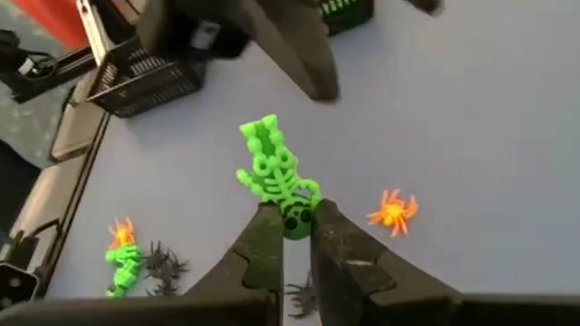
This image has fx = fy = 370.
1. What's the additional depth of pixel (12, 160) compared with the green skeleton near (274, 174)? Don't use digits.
one thousand eight hundred forty-five millimetres
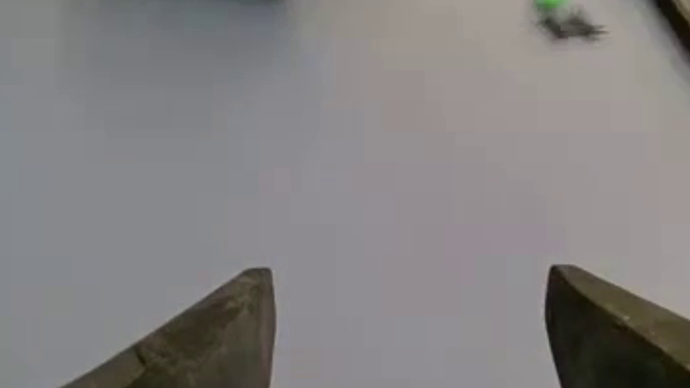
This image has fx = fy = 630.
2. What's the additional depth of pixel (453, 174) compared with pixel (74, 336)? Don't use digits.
one hundred fifteen millimetres
